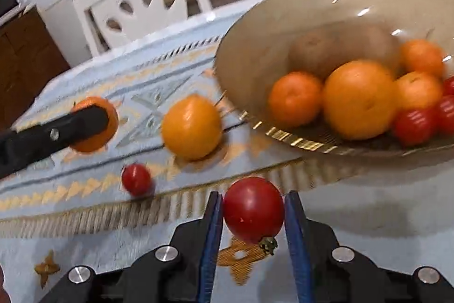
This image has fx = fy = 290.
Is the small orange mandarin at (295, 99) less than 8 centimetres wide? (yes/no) yes
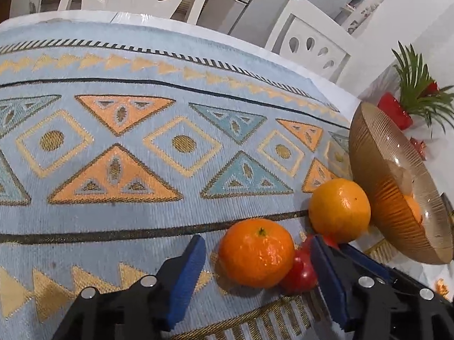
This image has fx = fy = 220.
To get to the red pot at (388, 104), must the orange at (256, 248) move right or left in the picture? right
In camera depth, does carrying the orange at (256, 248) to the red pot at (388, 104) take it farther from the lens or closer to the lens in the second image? farther
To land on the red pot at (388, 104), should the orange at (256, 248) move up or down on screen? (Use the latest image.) up
